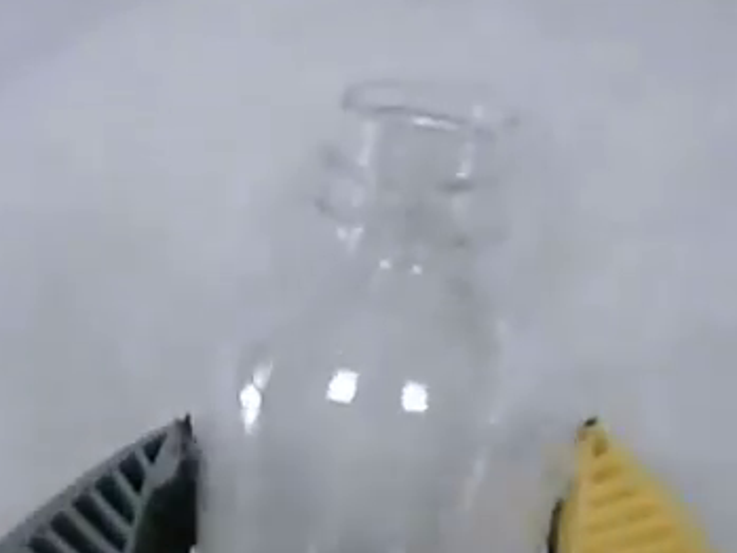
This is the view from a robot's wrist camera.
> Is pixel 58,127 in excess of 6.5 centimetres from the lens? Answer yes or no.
Yes
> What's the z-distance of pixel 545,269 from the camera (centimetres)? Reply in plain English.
It's about 12.9 centimetres away.
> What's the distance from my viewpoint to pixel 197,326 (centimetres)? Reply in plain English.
Depth: 14.0 centimetres.
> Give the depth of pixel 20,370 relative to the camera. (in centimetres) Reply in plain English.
Around 14.8 centimetres.
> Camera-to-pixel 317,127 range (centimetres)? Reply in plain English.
It's roughly 12.6 centimetres from the lens.
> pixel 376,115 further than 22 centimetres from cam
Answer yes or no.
No
